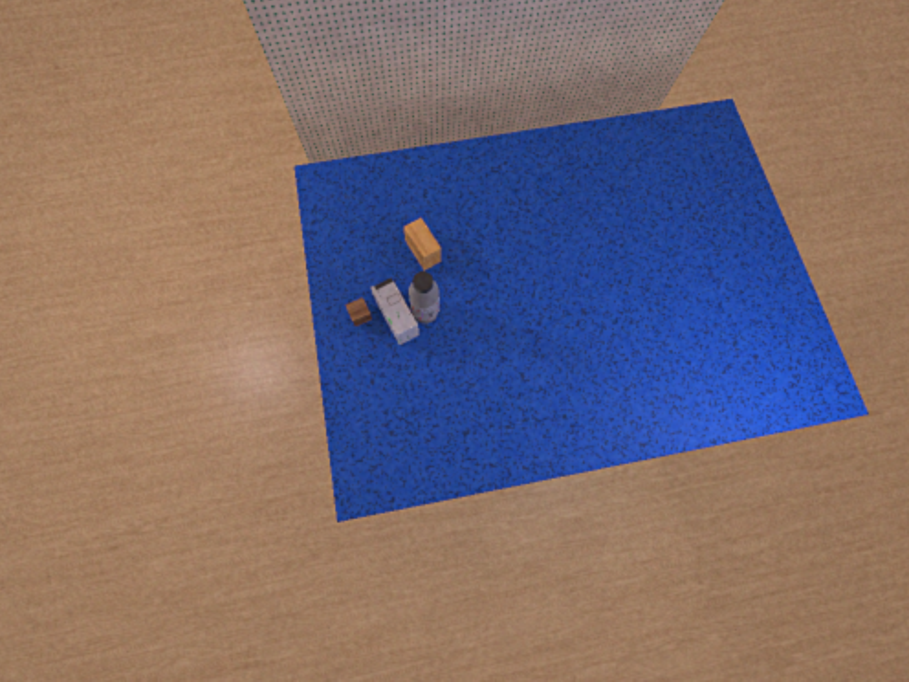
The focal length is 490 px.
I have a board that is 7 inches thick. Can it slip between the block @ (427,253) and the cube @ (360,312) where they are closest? Nope
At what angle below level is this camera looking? Roughly 75 deg
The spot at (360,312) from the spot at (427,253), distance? Roughly 6 inches
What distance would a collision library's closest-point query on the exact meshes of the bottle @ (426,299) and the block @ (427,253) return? Roughly 2 inches
